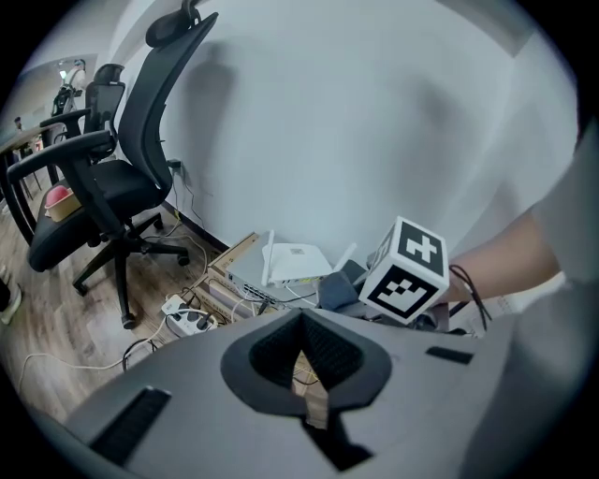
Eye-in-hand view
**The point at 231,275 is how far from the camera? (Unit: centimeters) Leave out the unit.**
31

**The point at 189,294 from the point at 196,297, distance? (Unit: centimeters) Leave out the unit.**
5

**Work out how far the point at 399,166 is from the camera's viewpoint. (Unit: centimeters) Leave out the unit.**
31

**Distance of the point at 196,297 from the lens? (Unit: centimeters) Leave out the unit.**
41

